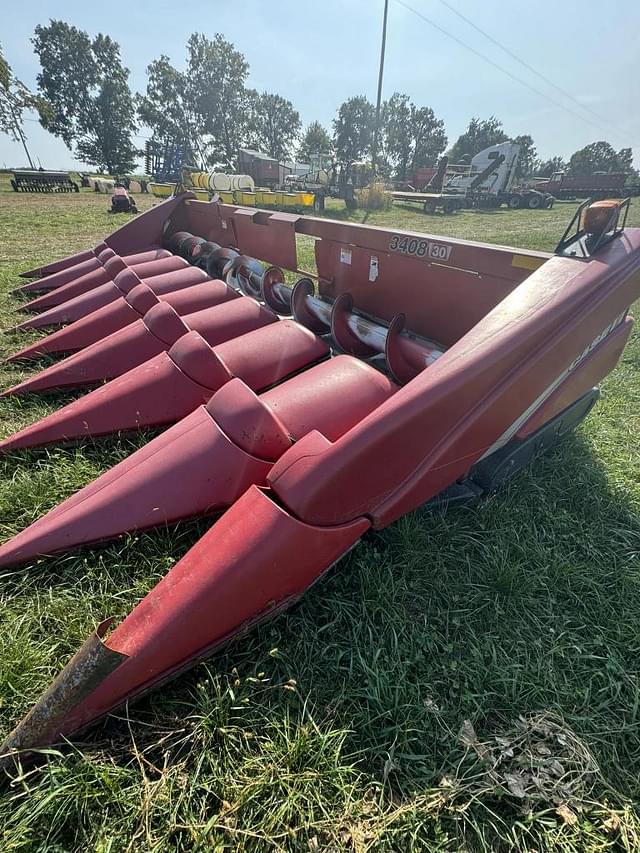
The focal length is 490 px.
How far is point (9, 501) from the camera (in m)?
2.506
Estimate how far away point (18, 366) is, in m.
3.659
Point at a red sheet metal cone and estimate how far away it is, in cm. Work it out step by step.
Location: (125, 317)
Opposite edges: (7, 359), (227, 285)
Span in pixels = sqrt((227 - 7)^2 + (359 - 285)^2) = 232 px
Actual span ≈ 173.6 cm
Distance from the camera = focal length * actual span / span in pixels = 490 * 173.6 / 232 = 366.7 cm
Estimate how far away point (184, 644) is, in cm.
178.7
